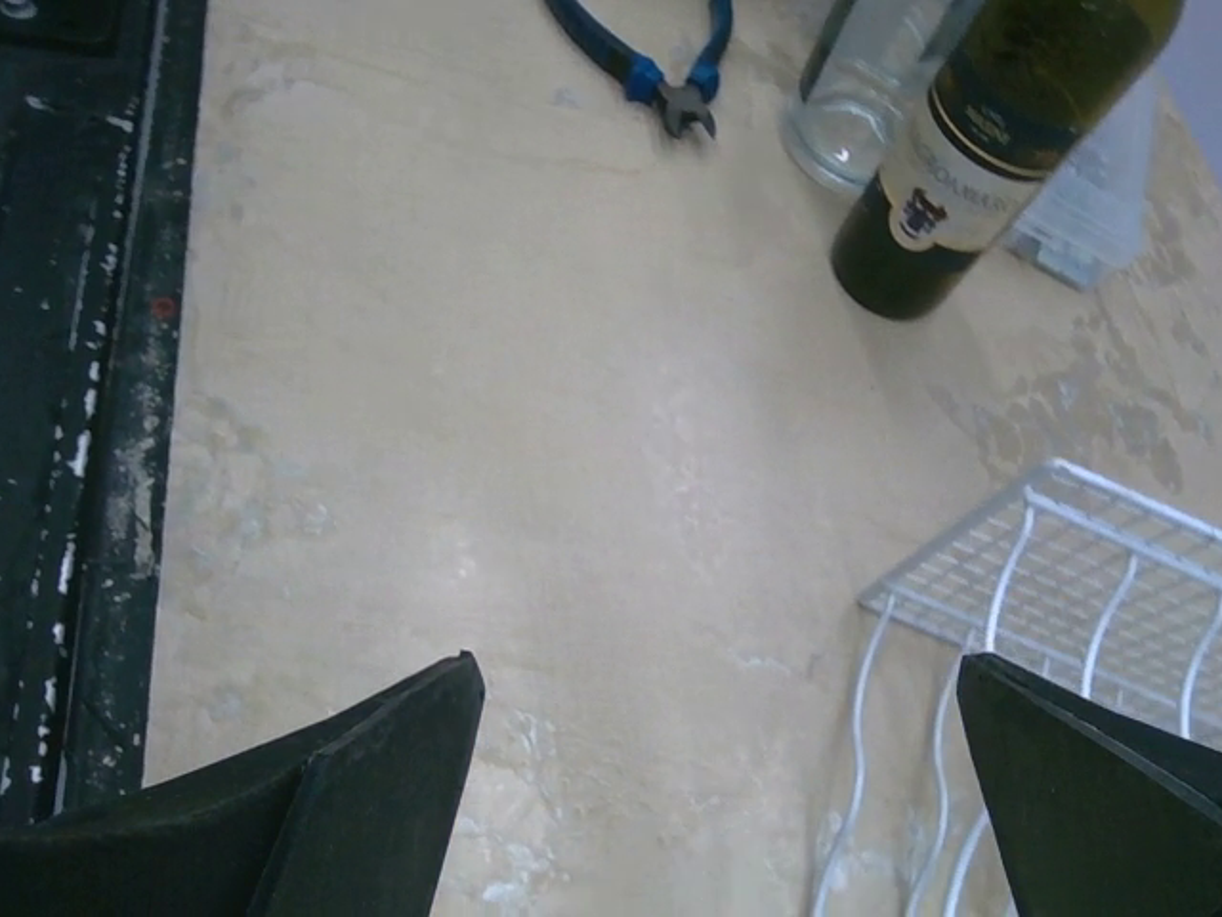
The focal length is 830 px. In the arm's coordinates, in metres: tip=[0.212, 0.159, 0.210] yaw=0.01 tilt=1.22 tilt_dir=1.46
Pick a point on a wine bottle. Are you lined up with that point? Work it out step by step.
Wine bottle: at (1053, 56)
Where the gripper would land if it went straight down: (555, 790)
Offset right in the image ≈ 0.153 m
Offset up in the image ≈ 0.264 m
Image right, in the arm's axes = (cos(yaw), sin(yaw)) = (cos(0.01), sin(0.01)) = (1.000, 0.010)
Image up, in the arm's axes = (-sin(yaw), cos(yaw)) = (-0.010, 1.000)
Move = offset right · image right + offset up · image up = 0.153 · (1.000, 0.010) + 0.264 · (-0.010, 1.000) = (0.150, 0.266) m
Goal = tip + move = (0.212, 0.159) + (0.150, 0.266) = (0.362, 0.425) m
Distance to move = √(0.150² + 0.266²) = 0.305 m
Lined up (within 0.02 m)? 0.305 ≥ 0.02, so no
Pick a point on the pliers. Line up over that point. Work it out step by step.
Pliers: at (680, 104)
Where the gripper would land if it went straight down: (555, 790)
Offset right in the image ≈ 0.038 m
Offset up in the image ≈ 0.369 m
Image right, in the arm's axes = (cos(yaw), sin(yaw)) = (cos(0.01), sin(0.01)) = (1.000, 0.010)
Image up, in the arm's axes = (-sin(yaw), cos(yaw)) = (-0.010, 1.000)
Move = offset right · image right + offset up · image up = 0.038 · (1.000, 0.010) + 0.369 · (-0.010, 1.000) = (0.034, 0.369) m
Goal = tip + move = (0.212, 0.159) + (0.034, 0.369) = (0.246, 0.528) m
Distance to move = √(0.034² + 0.369²) = 0.371 m
Lined up to begin with (within 0.02 m)? 0.371 ≥ 0.02, so no
